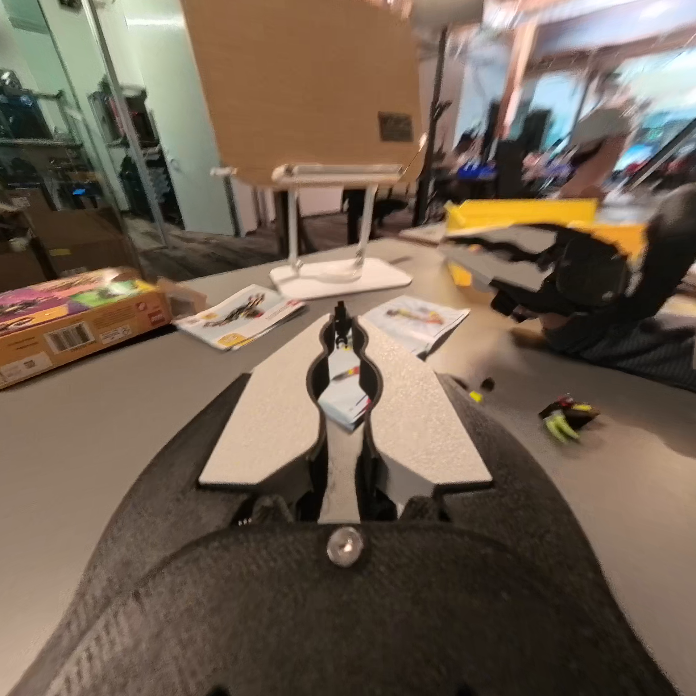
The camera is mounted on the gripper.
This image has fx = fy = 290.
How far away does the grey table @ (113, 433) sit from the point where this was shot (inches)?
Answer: 8.7
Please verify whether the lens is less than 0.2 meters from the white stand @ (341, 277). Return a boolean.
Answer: False
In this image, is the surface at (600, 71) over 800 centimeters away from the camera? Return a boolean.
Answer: False
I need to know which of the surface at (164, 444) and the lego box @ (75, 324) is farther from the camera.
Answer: lego box @ (75, 324)
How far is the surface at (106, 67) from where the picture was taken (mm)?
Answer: 2652
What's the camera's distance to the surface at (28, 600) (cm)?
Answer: 13.6
